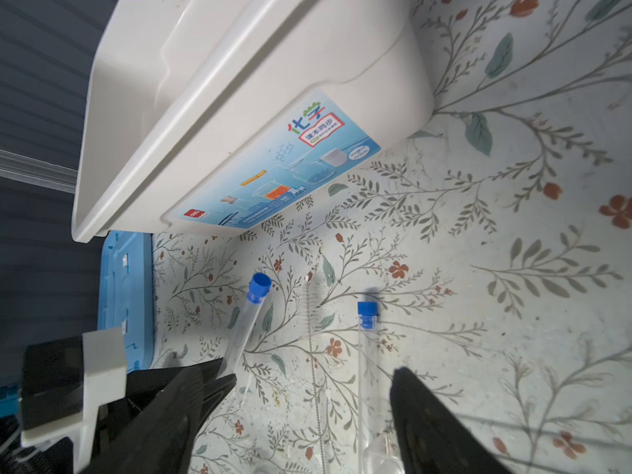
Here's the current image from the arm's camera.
Prompt: Gripper fixed: must the big white plastic tub at x=209, y=76 move left to align with it?
Response: nope

Prompt: Assuming the fingertips can cover 0.05 m in a straight line, is the blue-capped test tube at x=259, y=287 too far for them to reach?
Response: yep

Prompt: So to get the blue-capped test tube to the big white plastic tub at x=209, y=76, are we moving it closer to the camera or farther from the camera?
Response: closer

Prompt: To get to the big white plastic tub at x=209, y=76, what vertical direction in the photo does the blue-capped test tube need to move in?
Response: up

